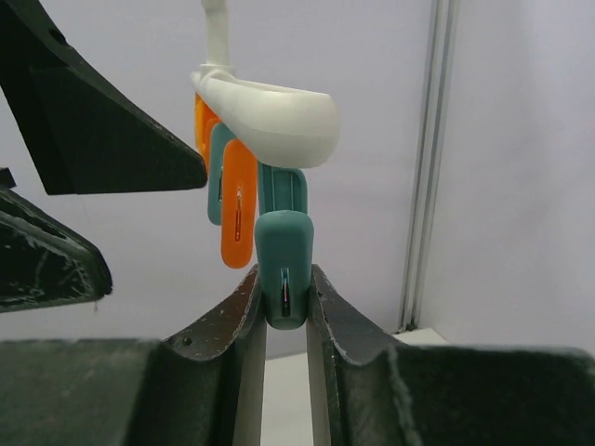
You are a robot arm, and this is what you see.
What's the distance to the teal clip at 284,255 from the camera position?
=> 115 mm
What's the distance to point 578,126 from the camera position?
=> 403 mm
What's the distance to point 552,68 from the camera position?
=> 425 mm
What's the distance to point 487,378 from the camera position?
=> 32 mm
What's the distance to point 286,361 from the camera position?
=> 605 mm
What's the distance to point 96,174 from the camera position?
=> 148 mm
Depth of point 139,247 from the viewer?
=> 554 mm
